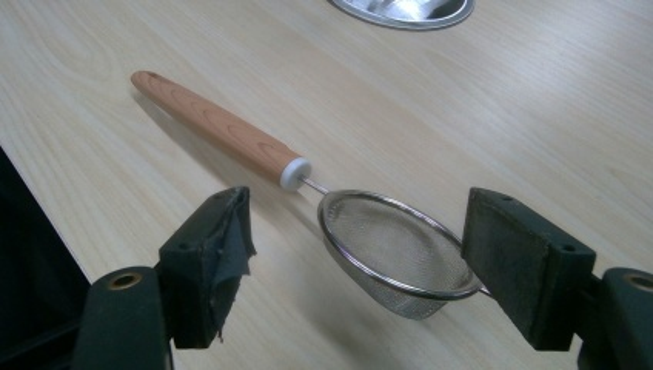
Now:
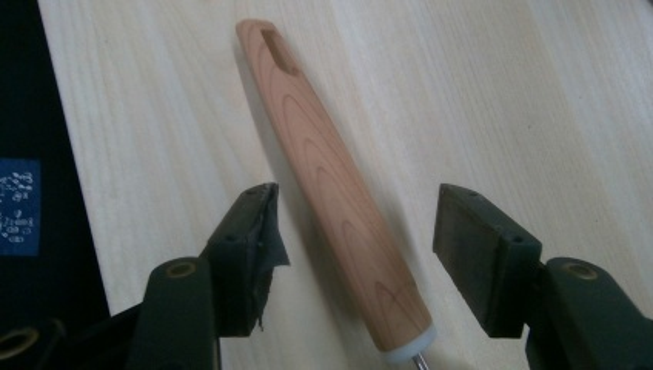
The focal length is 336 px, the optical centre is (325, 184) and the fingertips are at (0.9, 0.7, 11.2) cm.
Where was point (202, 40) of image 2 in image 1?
[109, 97]
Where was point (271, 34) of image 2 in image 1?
[156, 76]
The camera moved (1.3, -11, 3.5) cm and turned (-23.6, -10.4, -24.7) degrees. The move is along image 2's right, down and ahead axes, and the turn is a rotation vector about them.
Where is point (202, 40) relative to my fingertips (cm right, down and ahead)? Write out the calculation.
Match in image 1: (109, 97)
Lens distortion: small
Corrected for the turn = (109, 97) rotated by (23.6, 10.4, 24.7) degrees = (236, -152)
Parallax in y = -152 - 40 = -192 px
Pixels from centre = -152 - 184 = -336 px
Depth = (focal length * move down - pixels from centre * move ahead) / parallax = (336 * (-11) - (-336) * 3.5) / (-192) = (-3696 - (-1176)) / (-192) = -2520 / (-192) = 13.1 cm
Right of the camera = (x - centre x) * depth / focal length = (202 - 325) * 13.1 / 336 = -4.8 cm
Down from the camera = (y - centre y) * depth / focal length = (40 - 184) * 13.1 / 336 = -5.6 cm
Offset = (right, down, depth) - fingertips = (-4.8, -5.6, 13.1) - (0.9, 0.7, 11.2) = (-5.7, -6.3, 1.9) cm
Between the fingers? no
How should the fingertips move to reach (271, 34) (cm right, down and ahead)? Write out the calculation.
Match in image 1: (156, 76)
Lens distortion: small
Corrected for the turn = (156, 76) rotated by (23.6, 10.4, 24.7) degrees = (294, -163)
Parallax in y = -163 - 34 = -197 px
Pixels from centre = -163 - 184 = -347 px
Depth = (focal length * move down - pixels from centre * move ahead) / parallax = (336 * (-11) - (-347) * 3.5) / (-197) = (-3696 - (-1214.5)) / (-197) = -2481.5 / (-197) = 12.6 cm
Right of the camera = (x - centre x) * depth / focal length = (271 - 325) * 12.6 / 336 = -2.0 cm
Down from the camera = (y - centre y) * depth / focal length = (34 - 184) * 12.6 / 336 = -5.6 cm
Offset = (right, down, depth) - fingertips = (-2.0, -5.6, 12.6) - (0.9, 0.7, 11.2) = (-2.9, -6.3, 1.4) cm
Between the fingers? no
